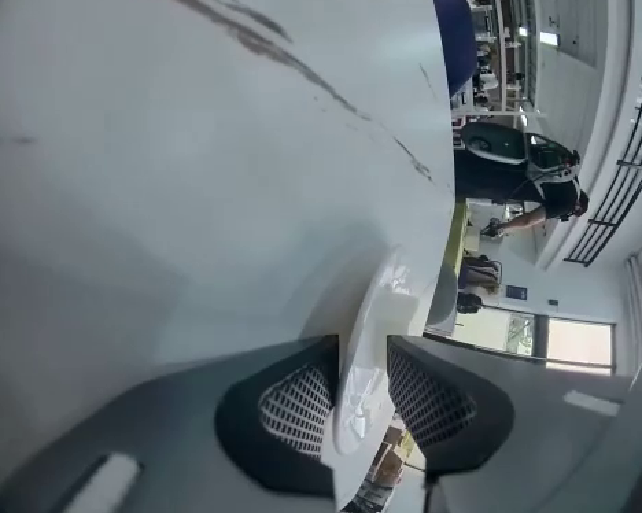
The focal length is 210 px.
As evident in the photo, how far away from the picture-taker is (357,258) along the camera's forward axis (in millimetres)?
123

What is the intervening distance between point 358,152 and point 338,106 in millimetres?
28

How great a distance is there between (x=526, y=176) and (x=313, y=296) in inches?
55.03

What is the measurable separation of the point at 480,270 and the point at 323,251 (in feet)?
14.06

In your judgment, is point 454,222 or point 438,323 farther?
point 454,222

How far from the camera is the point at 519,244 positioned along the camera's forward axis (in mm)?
3261

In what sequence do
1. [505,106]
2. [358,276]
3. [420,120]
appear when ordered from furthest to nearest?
[505,106], [420,120], [358,276]

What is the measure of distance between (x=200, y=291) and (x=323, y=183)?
0.206ft

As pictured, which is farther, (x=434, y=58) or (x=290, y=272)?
(x=434, y=58)

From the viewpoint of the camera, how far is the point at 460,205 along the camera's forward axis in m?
1.20

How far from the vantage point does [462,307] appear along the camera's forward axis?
10.119ft

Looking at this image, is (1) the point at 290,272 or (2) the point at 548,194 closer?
(1) the point at 290,272

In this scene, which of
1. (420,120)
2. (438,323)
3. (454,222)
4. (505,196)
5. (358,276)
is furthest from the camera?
(454,222)

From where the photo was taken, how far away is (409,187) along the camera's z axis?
6.84 inches

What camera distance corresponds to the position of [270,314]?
0.08 metres

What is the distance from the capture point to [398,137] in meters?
0.14

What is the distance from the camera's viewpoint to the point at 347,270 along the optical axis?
4.63 inches

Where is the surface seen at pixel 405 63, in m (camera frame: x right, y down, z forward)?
(0.065, -0.167, 0.125)

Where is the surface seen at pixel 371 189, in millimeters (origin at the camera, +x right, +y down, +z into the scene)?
(30, -41, 121)

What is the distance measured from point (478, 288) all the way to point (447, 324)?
3.088 ft

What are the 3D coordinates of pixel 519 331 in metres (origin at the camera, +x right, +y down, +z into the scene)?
(3.617, 1.541, 2.715)

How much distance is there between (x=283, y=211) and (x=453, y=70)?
74.7cm

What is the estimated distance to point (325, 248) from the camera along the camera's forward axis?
9.9cm
